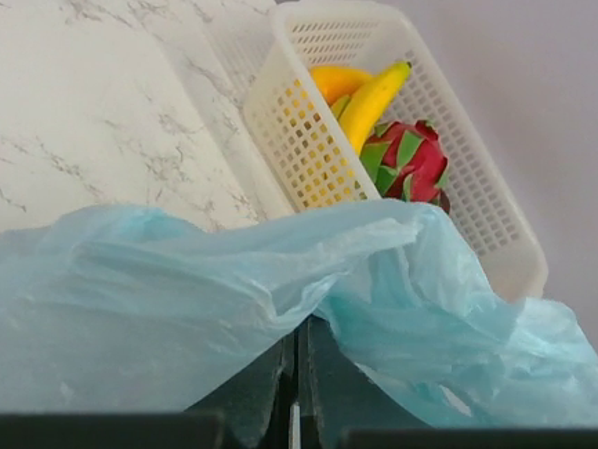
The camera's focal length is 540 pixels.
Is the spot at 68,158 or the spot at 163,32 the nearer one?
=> the spot at 68,158
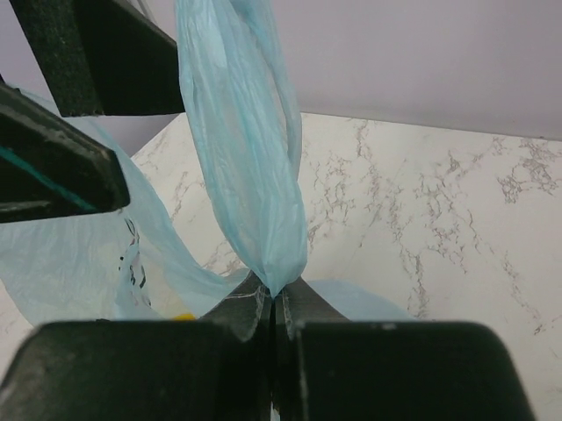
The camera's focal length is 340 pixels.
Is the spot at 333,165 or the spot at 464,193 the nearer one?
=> the spot at 464,193
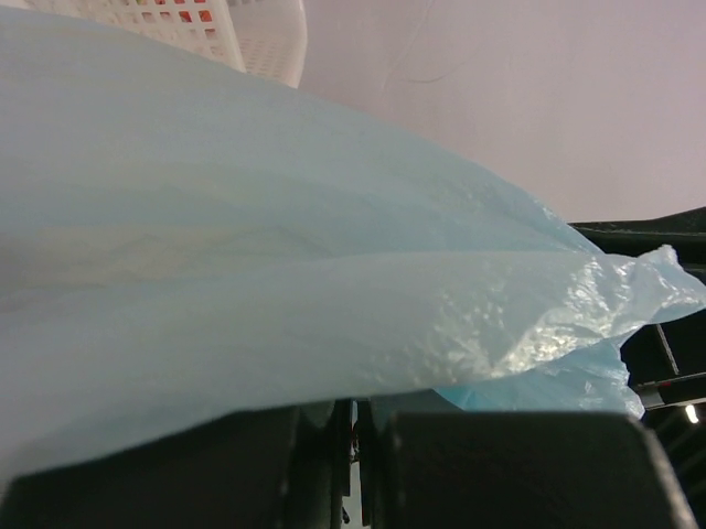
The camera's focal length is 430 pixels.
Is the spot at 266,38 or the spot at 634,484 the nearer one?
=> the spot at 634,484
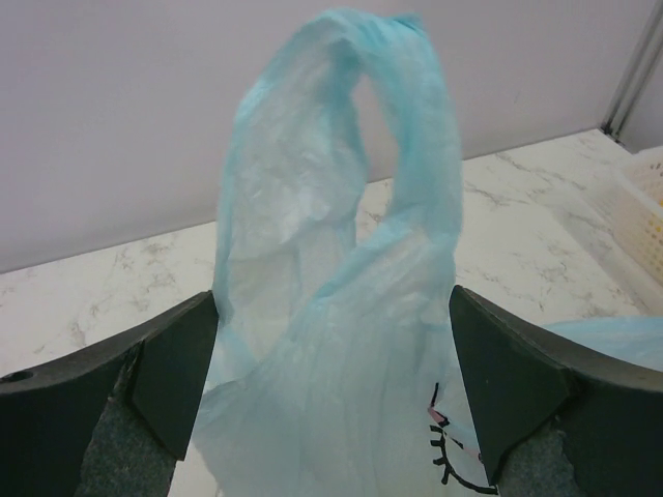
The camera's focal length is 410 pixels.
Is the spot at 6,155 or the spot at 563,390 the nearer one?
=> the spot at 563,390
